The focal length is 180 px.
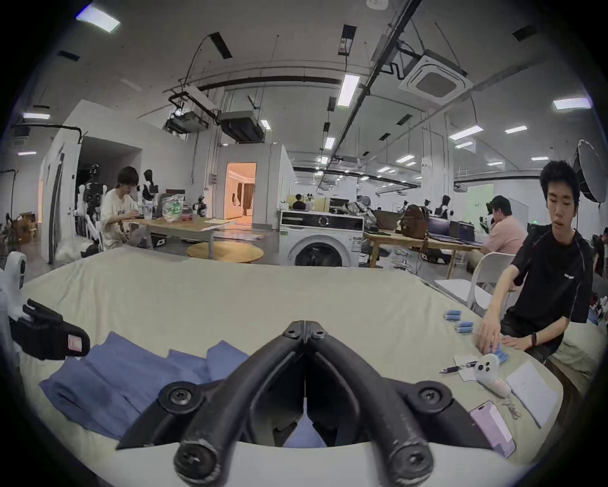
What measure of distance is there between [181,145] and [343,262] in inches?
245.63

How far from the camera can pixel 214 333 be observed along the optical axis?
363mm

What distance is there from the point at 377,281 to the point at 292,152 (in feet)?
25.786

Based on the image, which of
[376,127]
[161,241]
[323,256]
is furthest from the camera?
[376,127]

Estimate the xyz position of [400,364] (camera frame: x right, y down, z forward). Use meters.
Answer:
(0.208, 0.261, 0.298)

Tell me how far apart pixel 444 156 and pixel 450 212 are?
349.1 cm

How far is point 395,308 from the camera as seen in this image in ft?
1.782

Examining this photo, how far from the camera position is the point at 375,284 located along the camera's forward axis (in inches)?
29.57

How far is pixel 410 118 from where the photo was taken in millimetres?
5374

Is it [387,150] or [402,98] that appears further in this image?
[387,150]

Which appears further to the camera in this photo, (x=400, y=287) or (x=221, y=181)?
(x=221, y=181)

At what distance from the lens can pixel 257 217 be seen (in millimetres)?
6146

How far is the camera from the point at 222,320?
0.423 metres

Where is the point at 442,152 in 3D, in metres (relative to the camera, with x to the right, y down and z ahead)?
(4.943, -3.276, 4.644)

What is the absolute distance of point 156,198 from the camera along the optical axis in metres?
2.847

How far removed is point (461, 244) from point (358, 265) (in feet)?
3.491

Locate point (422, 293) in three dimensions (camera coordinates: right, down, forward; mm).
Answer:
(518, 216, 657)

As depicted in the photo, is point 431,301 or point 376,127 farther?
point 376,127

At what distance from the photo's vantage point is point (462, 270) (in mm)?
2993

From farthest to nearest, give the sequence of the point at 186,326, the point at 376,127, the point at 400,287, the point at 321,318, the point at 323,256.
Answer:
the point at 376,127
the point at 323,256
the point at 400,287
the point at 321,318
the point at 186,326

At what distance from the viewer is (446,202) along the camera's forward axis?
3159 mm

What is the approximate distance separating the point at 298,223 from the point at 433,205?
6.020m

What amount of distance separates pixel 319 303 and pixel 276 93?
720.2cm
